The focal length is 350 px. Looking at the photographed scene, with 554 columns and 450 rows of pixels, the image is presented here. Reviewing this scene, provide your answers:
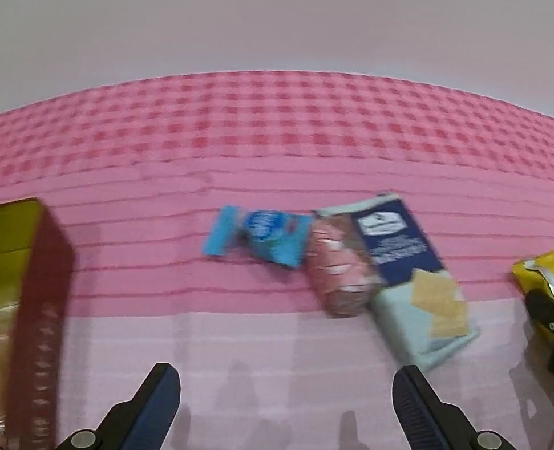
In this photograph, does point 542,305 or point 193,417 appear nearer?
point 193,417

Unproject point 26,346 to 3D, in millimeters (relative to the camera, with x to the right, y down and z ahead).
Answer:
(-123, 54, 132)

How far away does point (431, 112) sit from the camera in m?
0.349

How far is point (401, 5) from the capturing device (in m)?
0.326

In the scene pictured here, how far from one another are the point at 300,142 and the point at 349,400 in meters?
0.207

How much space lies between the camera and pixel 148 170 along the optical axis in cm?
26.7

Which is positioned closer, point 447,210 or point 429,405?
point 429,405

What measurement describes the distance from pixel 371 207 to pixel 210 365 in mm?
141

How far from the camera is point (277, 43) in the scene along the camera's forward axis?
0.362 m

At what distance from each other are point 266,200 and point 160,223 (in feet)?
0.246

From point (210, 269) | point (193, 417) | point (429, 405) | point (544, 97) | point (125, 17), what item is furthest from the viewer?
point (544, 97)

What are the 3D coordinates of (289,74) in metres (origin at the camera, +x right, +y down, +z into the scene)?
(0.014, -0.174, 0.380)

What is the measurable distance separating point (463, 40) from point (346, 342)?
0.395 meters

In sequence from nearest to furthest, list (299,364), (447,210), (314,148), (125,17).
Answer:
(299,364)
(447,210)
(314,148)
(125,17)

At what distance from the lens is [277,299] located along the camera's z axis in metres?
0.198

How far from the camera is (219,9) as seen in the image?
1.069 feet

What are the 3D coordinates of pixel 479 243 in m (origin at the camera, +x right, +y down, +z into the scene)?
(0.151, 0.009, 0.232)

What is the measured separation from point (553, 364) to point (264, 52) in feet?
1.282

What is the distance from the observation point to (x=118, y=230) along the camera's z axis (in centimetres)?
22.8

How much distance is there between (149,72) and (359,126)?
249 mm

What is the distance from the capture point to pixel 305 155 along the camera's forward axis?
0.927 feet

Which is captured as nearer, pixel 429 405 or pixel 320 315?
pixel 429 405

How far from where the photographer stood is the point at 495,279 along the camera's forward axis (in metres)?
0.211
